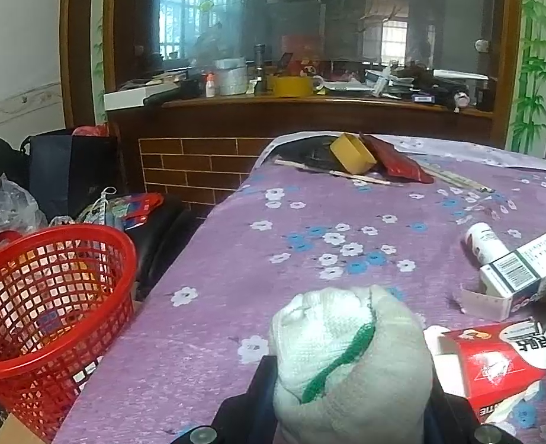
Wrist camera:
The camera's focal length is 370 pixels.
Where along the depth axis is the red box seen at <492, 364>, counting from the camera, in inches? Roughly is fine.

about 7 inches

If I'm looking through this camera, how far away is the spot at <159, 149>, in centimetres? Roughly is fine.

about 115 centimetres

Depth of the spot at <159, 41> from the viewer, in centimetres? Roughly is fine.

about 122 centimetres

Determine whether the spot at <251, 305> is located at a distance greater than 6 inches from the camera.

yes

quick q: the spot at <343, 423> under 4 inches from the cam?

yes

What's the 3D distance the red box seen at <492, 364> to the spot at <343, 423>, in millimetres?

about 146 millimetres

